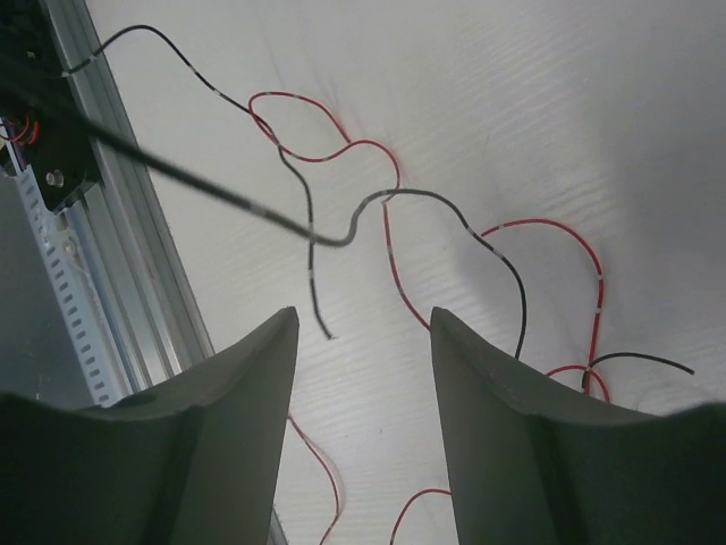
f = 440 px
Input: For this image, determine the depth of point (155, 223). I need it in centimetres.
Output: 30.6 cm.
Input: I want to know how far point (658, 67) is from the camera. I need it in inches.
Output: 6.5 in.
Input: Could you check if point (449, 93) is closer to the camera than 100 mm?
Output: No.
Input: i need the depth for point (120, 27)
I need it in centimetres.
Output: 29.2 cm.
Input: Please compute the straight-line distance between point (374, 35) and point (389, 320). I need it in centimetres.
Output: 13.7 cm.
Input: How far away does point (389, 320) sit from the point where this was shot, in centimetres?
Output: 22.9 cm.
